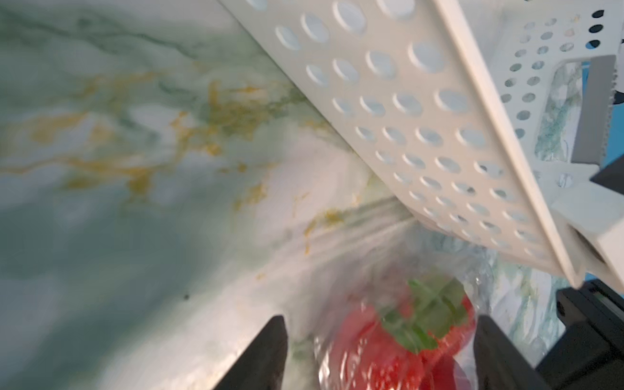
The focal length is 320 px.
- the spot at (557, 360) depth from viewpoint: 14.7 centimetres
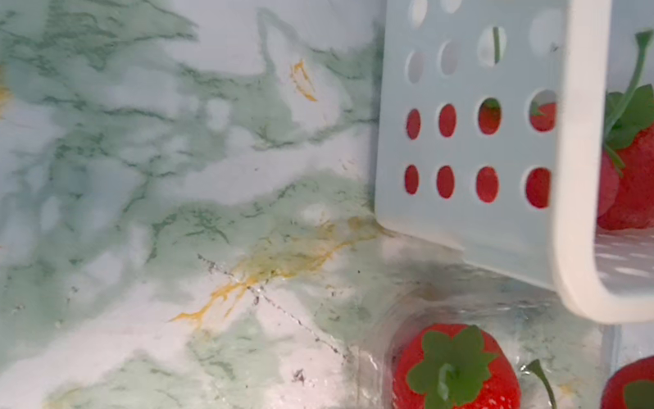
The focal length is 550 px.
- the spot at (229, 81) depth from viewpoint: 15.8 centimetres
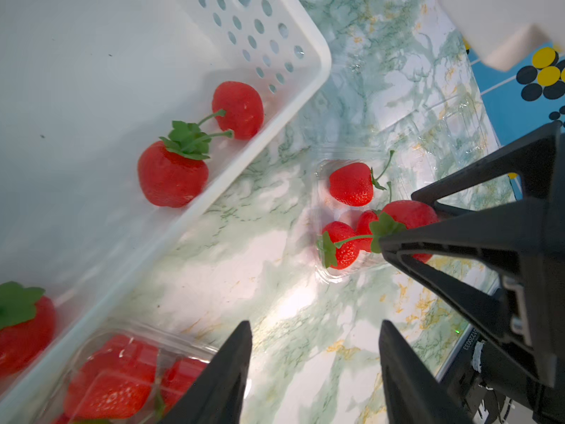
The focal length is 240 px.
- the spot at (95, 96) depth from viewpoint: 17.1 centimetres
